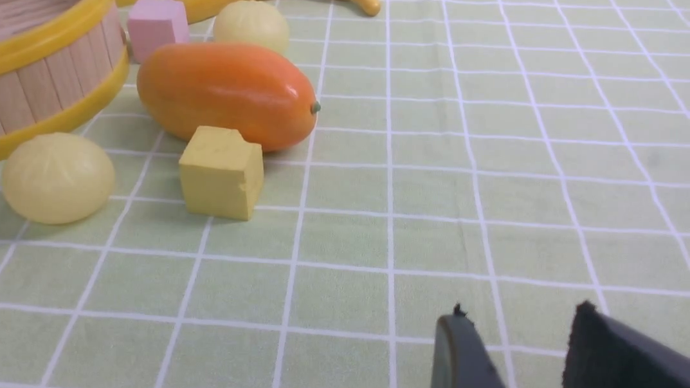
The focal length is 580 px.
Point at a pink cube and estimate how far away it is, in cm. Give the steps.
Pixel: (157, 20)
Opposite edges: (129, 33), (186, 20)
Size in the image = √((186 − 129)² + (33 − 20)²) = 58 px
Real size ≈ 4.3 cm
Depth = focal length × real size ÷ size in the image = 580 × 4.3 ÷ 58 = 43.0 cm
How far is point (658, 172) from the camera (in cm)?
33.1
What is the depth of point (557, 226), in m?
0.303
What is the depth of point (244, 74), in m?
0.321
